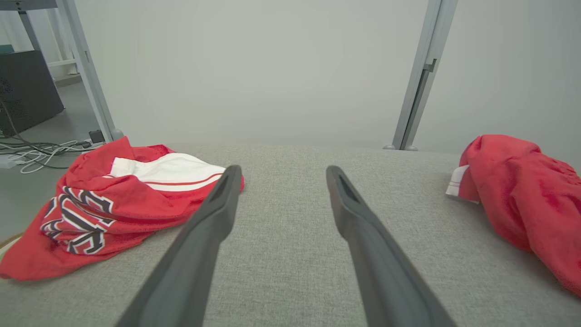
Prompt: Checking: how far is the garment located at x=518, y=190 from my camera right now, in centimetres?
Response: 20.0 centimetres

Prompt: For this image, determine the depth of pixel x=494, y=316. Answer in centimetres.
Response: 16.5 centimetres

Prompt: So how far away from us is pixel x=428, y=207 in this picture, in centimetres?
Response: 26.6 centimetres

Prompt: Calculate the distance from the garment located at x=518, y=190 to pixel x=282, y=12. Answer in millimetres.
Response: 599 millimetres

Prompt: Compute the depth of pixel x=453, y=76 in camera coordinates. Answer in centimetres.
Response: 59.8 centimetres

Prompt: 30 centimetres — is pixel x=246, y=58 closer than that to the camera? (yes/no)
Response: No

